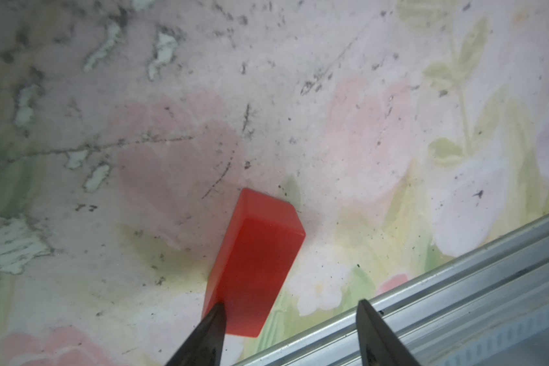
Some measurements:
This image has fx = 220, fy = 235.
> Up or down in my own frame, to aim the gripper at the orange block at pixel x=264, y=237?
Up.
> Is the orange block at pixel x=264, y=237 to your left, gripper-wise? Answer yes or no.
Yes.
